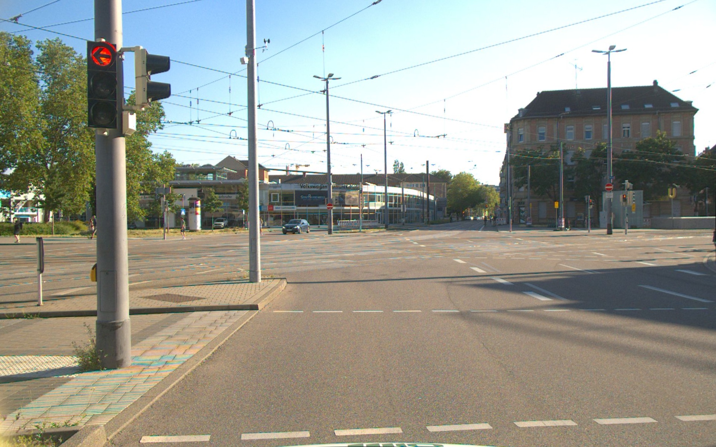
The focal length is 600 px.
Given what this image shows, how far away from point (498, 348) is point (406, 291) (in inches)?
237

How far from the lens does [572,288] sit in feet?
46.3

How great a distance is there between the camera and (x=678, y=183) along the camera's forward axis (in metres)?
77.6

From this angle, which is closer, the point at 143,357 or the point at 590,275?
the point at 143,357

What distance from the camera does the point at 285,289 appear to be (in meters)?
13.2

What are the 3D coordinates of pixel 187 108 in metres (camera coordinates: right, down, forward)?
(-6.27, -3.80, 21.44)

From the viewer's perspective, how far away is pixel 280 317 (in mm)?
9521

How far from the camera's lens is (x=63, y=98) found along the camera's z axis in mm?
63190

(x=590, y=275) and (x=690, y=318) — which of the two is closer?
(x=690, y=318)

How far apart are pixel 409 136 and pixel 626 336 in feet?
73.9

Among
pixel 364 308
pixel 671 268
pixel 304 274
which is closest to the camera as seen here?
pixel 364 308

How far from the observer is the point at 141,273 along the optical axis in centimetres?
1757

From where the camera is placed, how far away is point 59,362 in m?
6.55

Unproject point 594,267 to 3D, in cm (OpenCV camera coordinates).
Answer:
(752, 148, 1961)

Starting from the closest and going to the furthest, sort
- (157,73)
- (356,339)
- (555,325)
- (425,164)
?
(157,73), (356,339), (555,325), (425,164)

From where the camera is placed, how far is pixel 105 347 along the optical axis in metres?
6.09

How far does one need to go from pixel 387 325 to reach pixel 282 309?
2258 millimetres

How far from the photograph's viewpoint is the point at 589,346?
7.54 meters

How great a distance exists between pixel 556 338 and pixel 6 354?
22.5ft

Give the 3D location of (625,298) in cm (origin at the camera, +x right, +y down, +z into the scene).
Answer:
(542, 156, 1246)

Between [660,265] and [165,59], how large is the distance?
19.0 metres

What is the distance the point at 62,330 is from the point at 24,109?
176 ft

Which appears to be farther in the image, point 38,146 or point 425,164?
point 38,146
